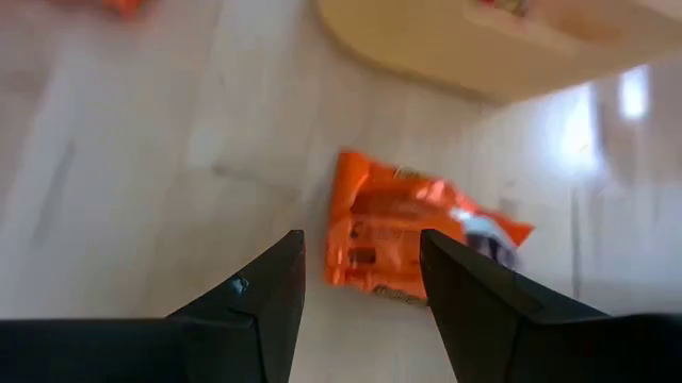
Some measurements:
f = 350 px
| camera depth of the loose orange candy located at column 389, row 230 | 12.1 centimetres. |
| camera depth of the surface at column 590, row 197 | 17.1 centimetres. |
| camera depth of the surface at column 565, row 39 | 10.3 centimetres. |
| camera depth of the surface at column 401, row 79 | 15.1 centimetres. |
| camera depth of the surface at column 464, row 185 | 15.1 centimetres. |
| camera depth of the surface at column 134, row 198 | 11.4 centimetres. |
